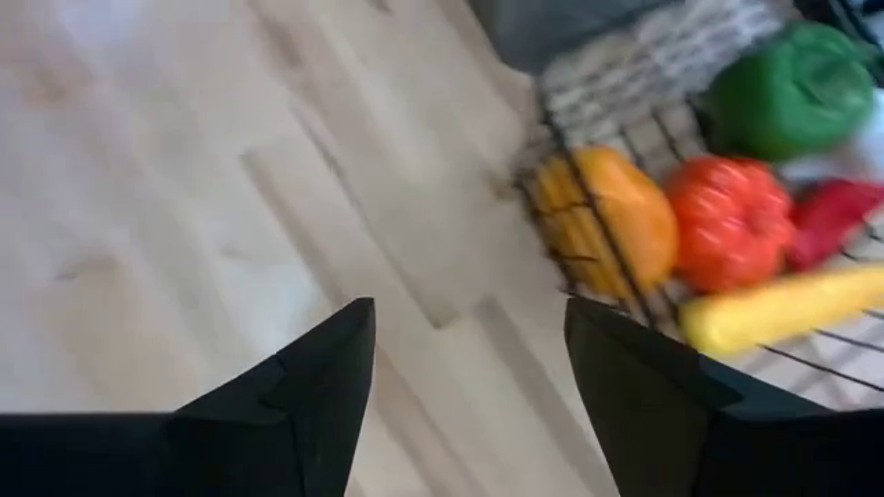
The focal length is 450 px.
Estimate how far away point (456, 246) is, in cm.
28.5
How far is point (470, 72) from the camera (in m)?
0.296
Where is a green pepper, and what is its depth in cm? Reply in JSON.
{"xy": [790, 97], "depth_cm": 24.4}
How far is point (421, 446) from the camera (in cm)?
27.2
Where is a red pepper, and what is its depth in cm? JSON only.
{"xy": [830, 213], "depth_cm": 28.3}
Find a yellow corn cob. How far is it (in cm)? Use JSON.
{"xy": [738, 319], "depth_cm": 26.3}
